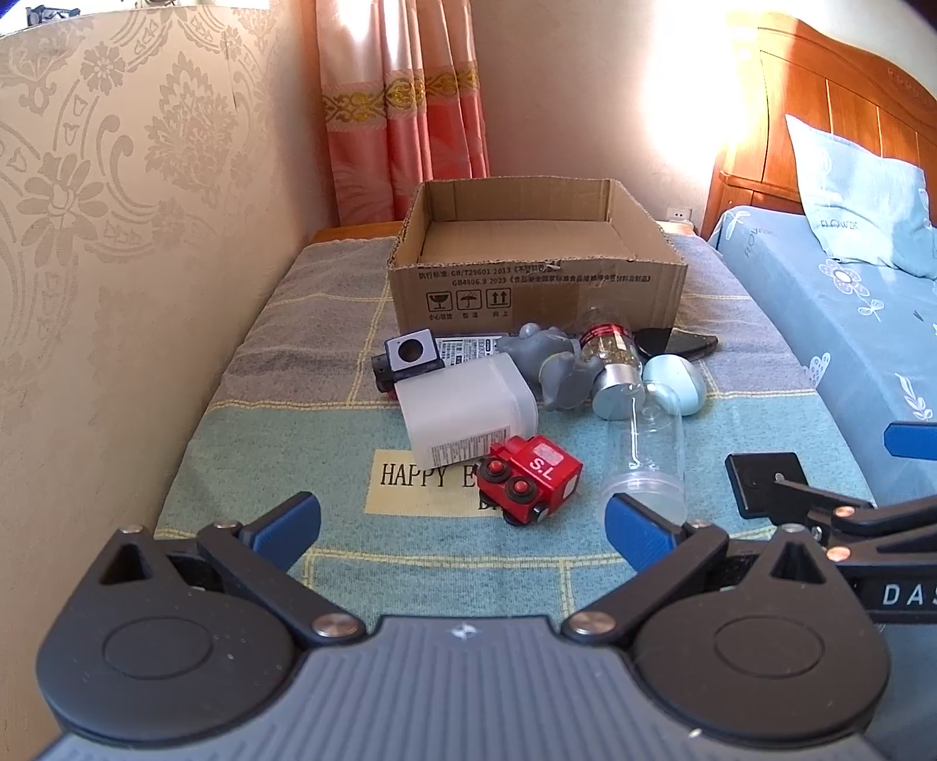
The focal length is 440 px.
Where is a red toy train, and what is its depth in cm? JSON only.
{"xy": [525, 476], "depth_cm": 24.9}
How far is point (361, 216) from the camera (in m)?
0.664
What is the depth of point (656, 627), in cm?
5.6
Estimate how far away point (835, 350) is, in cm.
57.0
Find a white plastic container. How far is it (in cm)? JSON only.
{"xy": [467, 408], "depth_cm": 27.4}
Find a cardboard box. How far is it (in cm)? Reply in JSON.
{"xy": [554, 268], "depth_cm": 32.6}
